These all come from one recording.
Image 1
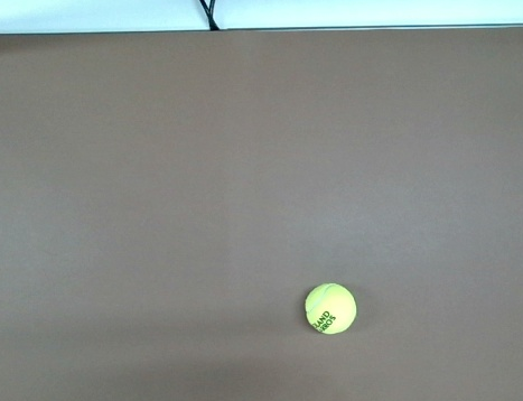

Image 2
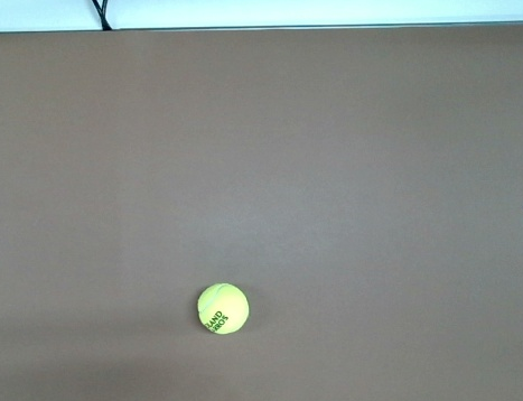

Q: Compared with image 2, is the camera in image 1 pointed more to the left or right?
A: left
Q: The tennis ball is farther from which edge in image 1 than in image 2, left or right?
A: left
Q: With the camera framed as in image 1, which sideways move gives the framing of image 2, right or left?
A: right
